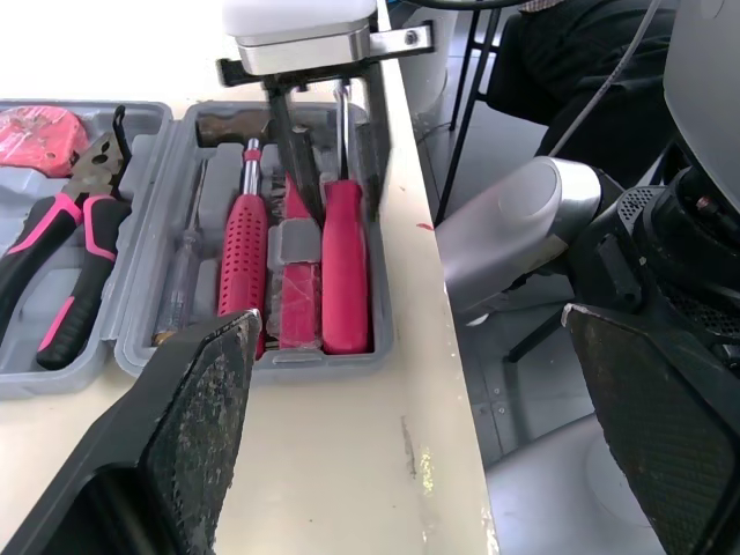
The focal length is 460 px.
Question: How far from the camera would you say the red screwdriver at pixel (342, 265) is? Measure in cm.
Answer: 21.3 cm

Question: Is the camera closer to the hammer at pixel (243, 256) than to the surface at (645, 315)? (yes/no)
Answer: yes

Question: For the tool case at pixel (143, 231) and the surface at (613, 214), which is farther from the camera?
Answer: the surface at (613, 214)

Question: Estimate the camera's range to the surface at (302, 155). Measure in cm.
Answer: 21.4 cm

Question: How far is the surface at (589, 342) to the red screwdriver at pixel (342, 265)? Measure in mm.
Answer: 134 mm

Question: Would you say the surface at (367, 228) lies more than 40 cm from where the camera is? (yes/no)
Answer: no

